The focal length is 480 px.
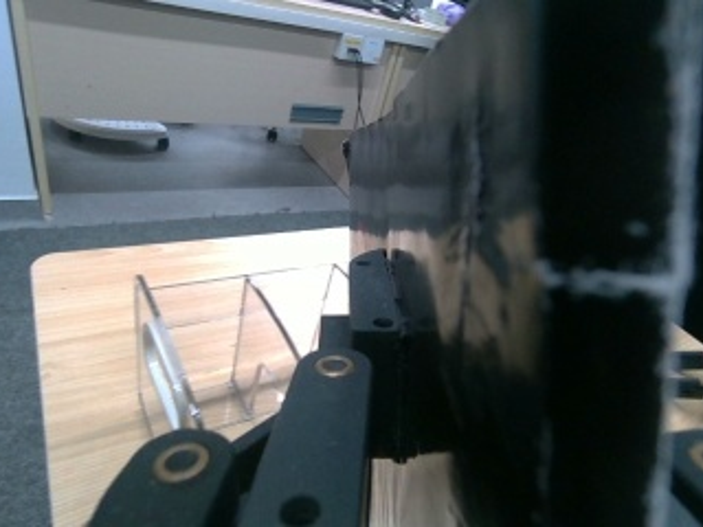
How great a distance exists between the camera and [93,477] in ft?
1.099

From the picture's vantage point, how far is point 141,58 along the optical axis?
52.89 inches

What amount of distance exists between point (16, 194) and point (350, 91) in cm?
113.1

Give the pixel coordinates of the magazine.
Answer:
[530,273]

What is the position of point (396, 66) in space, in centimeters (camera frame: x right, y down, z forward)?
(16.9, -73.7, 177.6)

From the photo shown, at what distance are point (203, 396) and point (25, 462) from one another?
0.723 m

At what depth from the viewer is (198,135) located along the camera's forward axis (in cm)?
220.2

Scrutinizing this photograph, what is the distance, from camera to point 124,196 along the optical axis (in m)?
1.646

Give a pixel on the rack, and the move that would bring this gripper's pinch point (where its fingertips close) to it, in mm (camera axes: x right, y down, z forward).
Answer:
(222, 348), offset (-131, 73, 335)

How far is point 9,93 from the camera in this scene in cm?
123.2

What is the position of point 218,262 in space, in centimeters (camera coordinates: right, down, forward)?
(-15.9, -0.1, 56.7)

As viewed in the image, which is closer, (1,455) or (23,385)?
(1,455)

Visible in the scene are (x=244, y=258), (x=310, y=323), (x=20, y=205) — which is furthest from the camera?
(x=20, y=205)

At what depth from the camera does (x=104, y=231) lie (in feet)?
4.814

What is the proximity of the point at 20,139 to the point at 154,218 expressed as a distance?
43.0 centimetres

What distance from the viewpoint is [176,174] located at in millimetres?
1852

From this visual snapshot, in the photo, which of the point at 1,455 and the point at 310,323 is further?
the point at 1,455

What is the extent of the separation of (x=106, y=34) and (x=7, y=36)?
22.6 centimetres

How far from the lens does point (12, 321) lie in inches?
44.24
